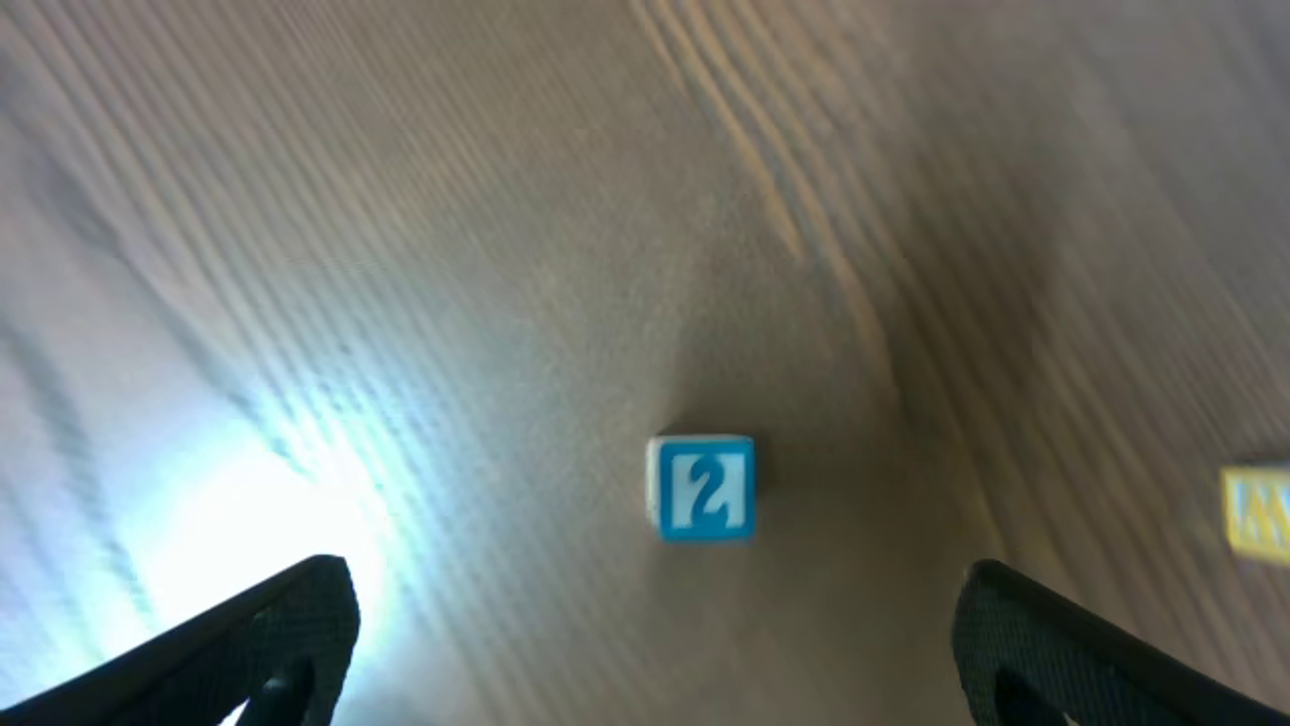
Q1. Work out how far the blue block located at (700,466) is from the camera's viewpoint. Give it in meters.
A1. 0.200 meters

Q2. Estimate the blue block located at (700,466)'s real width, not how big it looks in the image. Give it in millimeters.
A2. 32 millimeters

